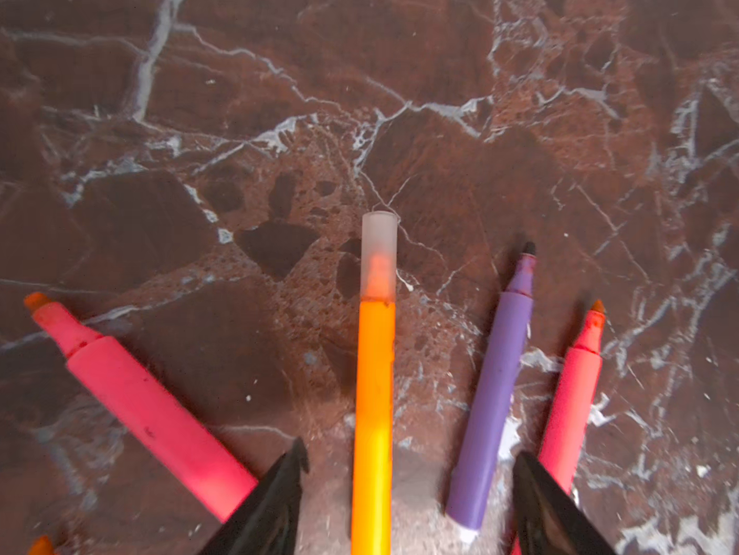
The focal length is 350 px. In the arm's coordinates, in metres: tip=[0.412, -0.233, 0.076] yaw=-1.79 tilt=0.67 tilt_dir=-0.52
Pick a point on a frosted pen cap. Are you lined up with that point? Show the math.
Frosted pen cap: at (379, 227)
Where the gripper would land if lowered straight down: (376, 430)
Error right in the image ≈ 0.000 m
Error up in the image ≈ 0.077 m
Image right, in the arm's axes = (cos(yaw), sin(yaw)) = (cos(-1.79), sin(-1.79)) = (-0.217, -0.976)
Image up, in the arm's axes = (-sin(yaw), cos(yaw)) = (0.976, -0.217)
Move = error right × image right + error up × image up = 0.000 × (-0.217, -0.976) + 0.077 × (0.976, -0.217) = (0.075, -0.017) m
Goal = tip + move = (0.412, -0.233) + (0.075, -0.017) = (0.487, -0.250) m
Distance to move = √(0.075² + (-0.017)²) = 0.077 m
Lined up (within 0.02 m)? 0.077 ≥ 0.02, so no
